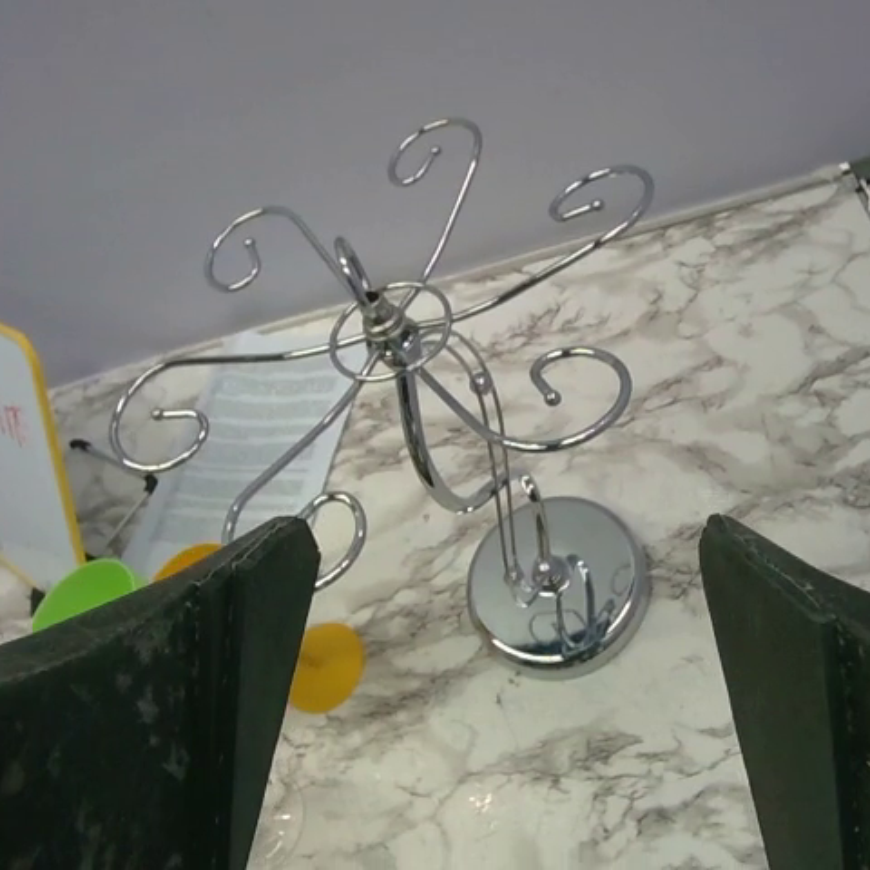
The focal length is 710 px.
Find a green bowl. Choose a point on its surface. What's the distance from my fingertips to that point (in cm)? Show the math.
Where the fingertips would meet: at (503, 533), depth ≈ 14.9 cm
Green bowl: at (100, 580), depth ≈ 50.5 cm
Ahead = object depth − fingertip depth = 50.5 − 14.9 = 35.6 cm
Right of the fingertips ≈ -30.3 cm
Down from the fingertips ≈ 8.2 cm
Total distance = √(ahead² + right² + down²) = √(35.6² + (-30.3)² + 8.2²) = 47.5 cm
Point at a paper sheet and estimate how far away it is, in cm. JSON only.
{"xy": [261, 406], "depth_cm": 77.0}
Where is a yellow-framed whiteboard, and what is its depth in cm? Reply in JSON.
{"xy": [8, 490], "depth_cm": 64.7}
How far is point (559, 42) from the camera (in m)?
0.604
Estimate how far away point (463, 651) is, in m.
0.568
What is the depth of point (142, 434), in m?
0.806
